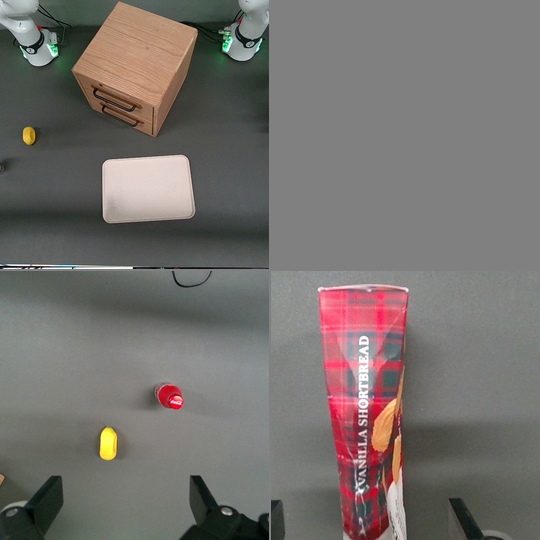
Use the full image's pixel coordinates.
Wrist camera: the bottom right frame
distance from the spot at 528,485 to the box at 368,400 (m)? 0.199 metres.
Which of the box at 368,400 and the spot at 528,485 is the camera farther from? The spot at 528,485.
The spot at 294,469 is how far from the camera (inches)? 9.5 inches.
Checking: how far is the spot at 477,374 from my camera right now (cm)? 24.2 centimetres.
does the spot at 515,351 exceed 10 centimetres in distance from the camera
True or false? True.
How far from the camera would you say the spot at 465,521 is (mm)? 121 millimetres.
